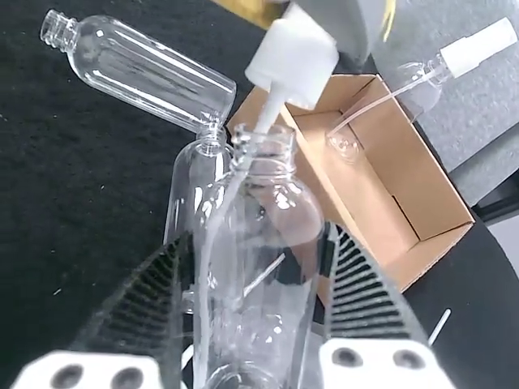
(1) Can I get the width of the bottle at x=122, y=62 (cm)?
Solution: about 3.9 cm
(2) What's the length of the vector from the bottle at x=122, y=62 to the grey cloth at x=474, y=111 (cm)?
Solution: about 40.4 cm
